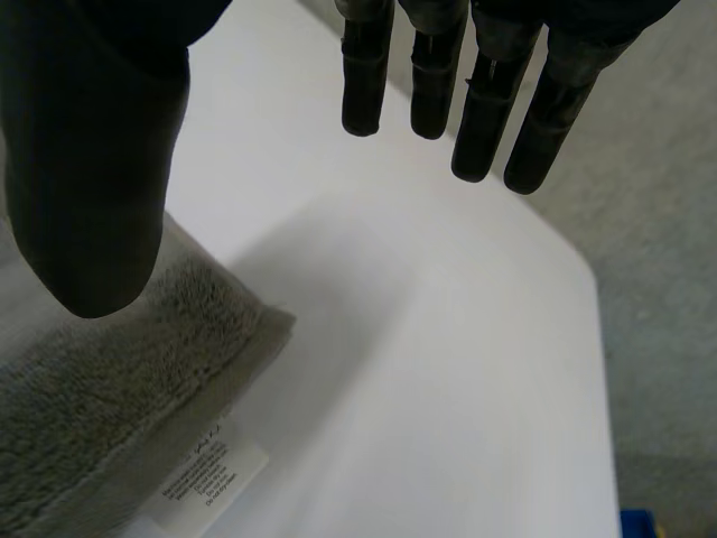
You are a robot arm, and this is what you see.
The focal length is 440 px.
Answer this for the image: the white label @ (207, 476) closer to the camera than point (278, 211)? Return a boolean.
True
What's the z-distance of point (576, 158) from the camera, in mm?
556 mm.
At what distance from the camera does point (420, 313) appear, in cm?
31.9 cm.
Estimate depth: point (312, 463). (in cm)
21.0 cm.
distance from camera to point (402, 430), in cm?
24.9 cm.
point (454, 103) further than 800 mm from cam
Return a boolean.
False
